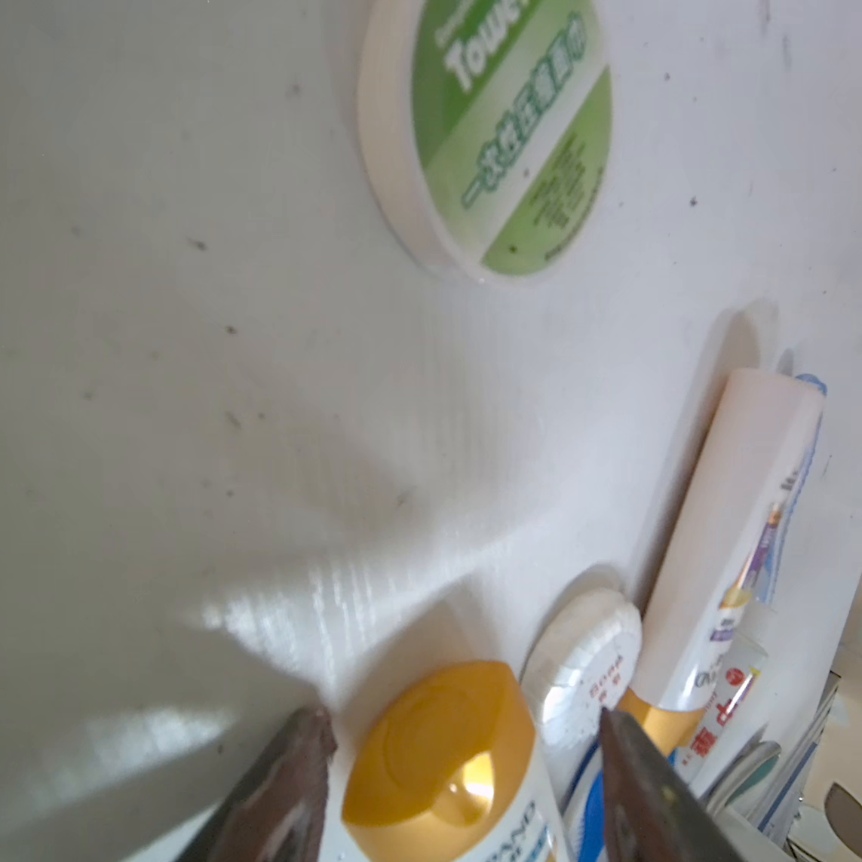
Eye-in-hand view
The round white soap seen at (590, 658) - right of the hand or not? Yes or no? Yes
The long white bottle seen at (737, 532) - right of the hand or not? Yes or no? Yes
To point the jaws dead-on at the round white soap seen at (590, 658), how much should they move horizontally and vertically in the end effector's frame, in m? 0.03 m right and 0.02 m down
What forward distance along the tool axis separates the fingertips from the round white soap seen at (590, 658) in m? Approx. 0.04 m
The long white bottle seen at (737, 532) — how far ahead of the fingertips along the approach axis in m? Approx. 0.06 m
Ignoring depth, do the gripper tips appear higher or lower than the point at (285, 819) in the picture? Higher
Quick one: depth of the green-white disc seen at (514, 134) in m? Approx. 0.07 m
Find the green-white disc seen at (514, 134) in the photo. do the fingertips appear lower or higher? Lower
